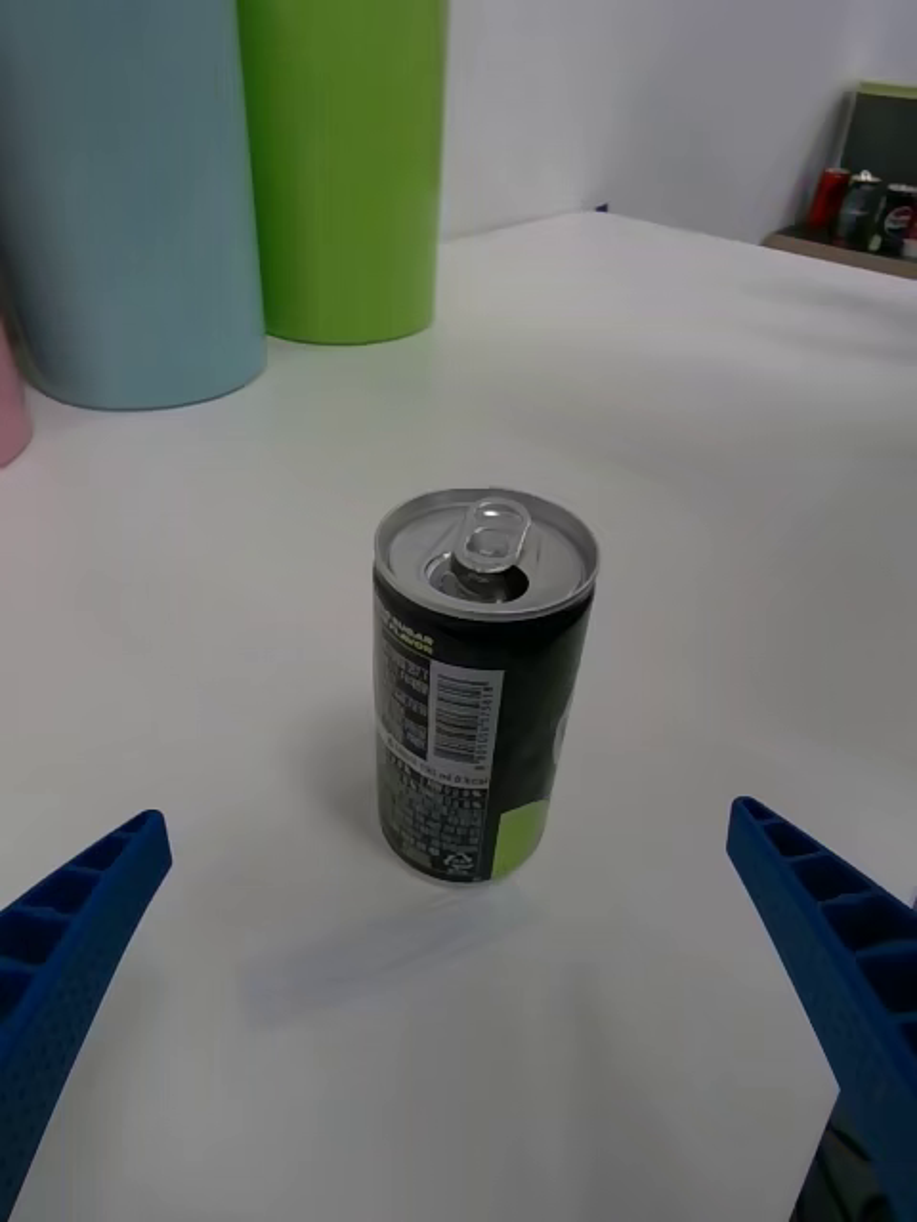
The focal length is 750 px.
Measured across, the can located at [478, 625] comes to 5 centimetres.
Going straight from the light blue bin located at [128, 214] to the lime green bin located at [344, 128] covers 16 centimetres.
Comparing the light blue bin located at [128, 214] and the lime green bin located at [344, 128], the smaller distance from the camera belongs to the light blue bin.
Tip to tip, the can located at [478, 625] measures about 11 centimetres.
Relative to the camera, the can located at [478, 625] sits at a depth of 16 centimetres.
